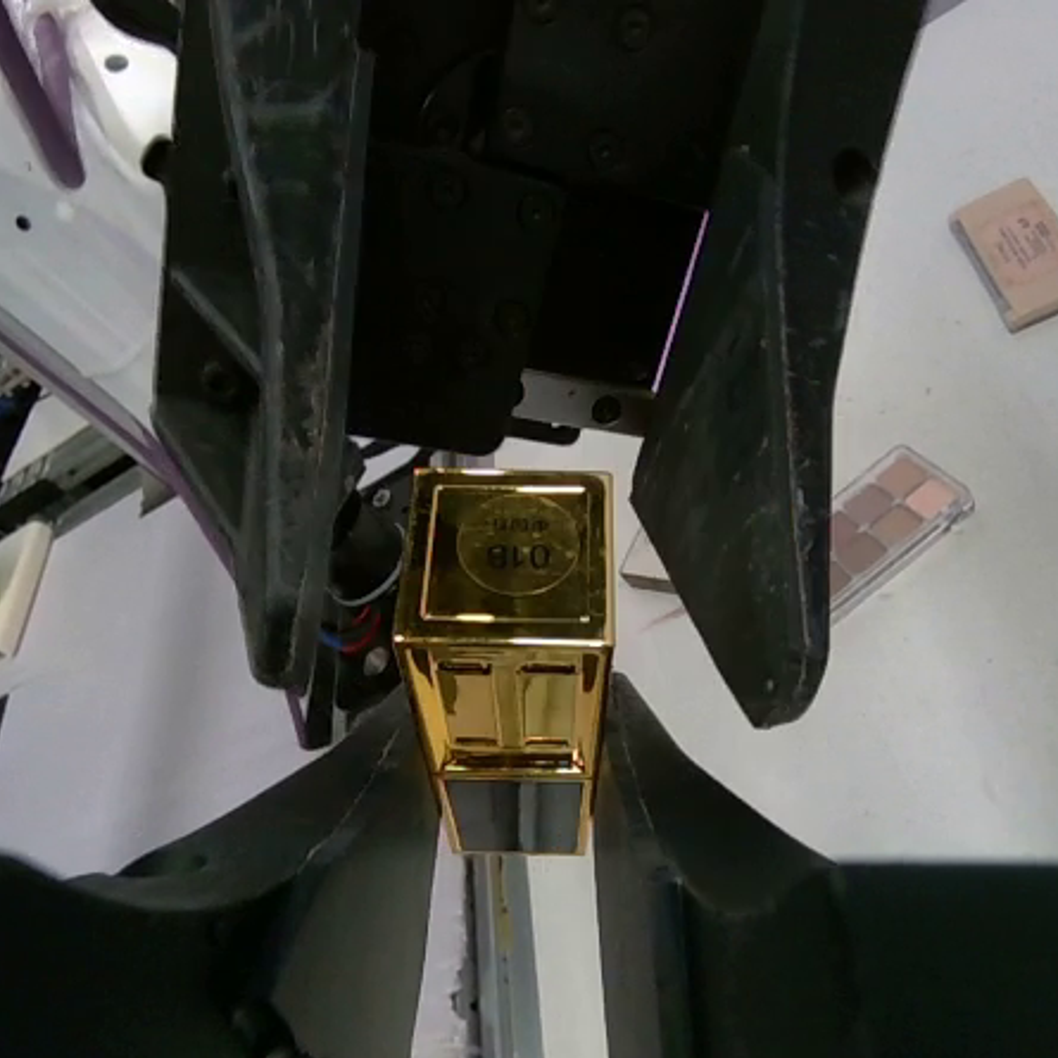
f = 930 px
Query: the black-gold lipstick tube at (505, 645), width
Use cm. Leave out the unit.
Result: 2.5
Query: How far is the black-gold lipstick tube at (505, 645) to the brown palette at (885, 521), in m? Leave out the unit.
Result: 0.376
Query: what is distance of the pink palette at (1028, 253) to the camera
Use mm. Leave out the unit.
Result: 487
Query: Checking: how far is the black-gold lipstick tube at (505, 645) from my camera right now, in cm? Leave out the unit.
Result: 11.1
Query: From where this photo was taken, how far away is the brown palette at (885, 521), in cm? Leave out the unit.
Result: 44.8
